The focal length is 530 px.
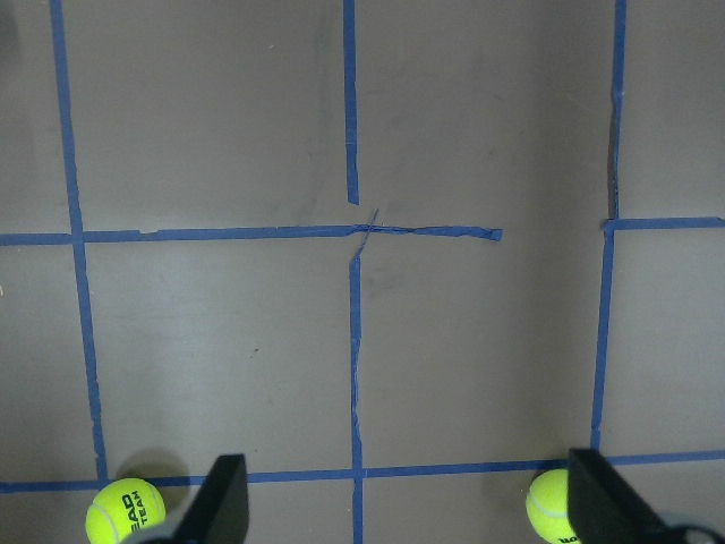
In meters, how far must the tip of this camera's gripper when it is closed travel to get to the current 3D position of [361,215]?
0.334

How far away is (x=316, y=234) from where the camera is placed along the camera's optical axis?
0.475 metres

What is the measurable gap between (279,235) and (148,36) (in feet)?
0.648

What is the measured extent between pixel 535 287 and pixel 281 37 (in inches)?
12.52

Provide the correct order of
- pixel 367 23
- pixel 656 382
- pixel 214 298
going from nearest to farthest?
pixel 367 23 < pixel 214 298 < pixel 656 382

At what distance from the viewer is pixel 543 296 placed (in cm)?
49.6

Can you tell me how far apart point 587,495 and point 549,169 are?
39.3 cm

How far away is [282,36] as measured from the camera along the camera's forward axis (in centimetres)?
44.7

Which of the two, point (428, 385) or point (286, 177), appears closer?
point (286, 177)

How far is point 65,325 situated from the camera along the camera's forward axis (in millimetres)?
476

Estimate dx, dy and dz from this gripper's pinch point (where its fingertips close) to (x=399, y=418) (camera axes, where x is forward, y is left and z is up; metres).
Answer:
(0.347, -0.022, -0.082)

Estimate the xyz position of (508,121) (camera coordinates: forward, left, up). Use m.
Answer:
(0.469, -0.128, 0.136)

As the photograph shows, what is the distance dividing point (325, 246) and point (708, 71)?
1.244 ft

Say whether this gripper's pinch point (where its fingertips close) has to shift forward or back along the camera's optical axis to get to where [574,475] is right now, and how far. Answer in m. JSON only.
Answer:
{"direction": "back", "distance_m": 0.021}

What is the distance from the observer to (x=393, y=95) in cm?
46.0

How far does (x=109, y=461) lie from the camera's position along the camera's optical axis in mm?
498

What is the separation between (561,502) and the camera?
0.488 meters

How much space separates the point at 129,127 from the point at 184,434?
0.284 meters

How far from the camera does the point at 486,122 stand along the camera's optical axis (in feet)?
1.535

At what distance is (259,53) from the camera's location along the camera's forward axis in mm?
448

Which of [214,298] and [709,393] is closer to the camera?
[214,298]

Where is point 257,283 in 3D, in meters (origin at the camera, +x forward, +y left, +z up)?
(0.480, 0.097, -0.009)

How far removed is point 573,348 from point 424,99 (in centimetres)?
27.4

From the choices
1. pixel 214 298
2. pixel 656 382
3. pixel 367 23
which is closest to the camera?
pixel 367 23

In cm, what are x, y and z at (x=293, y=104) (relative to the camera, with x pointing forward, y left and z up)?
(45.7, 6.1, 14.7)

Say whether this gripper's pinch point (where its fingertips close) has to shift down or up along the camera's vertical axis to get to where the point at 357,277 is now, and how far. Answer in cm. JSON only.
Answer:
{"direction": "up", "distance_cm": 5.5}

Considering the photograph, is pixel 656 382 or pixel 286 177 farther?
pixel 656 382
